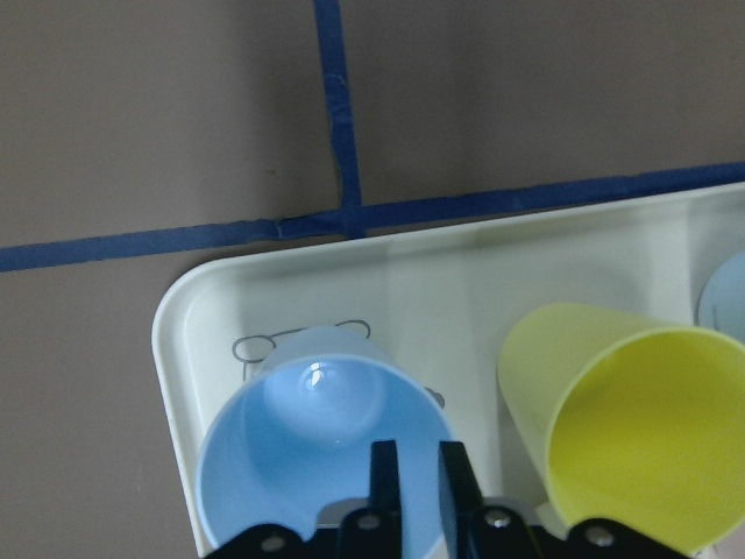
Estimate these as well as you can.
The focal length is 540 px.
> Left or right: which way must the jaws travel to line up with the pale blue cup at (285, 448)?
left
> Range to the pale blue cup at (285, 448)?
about 21.5 centimetres
